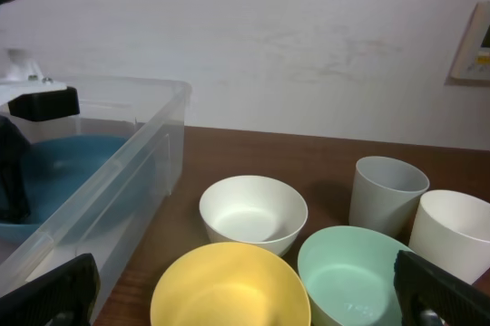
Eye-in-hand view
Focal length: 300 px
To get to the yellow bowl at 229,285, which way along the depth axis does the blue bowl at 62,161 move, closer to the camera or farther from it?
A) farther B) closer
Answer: B)
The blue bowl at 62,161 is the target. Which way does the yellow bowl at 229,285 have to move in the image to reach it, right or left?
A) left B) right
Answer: A)
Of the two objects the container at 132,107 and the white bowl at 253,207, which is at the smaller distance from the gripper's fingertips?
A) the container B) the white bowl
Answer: B)
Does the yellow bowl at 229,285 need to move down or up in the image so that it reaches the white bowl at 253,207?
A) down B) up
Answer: B)
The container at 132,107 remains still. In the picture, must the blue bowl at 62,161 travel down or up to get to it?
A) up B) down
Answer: A)
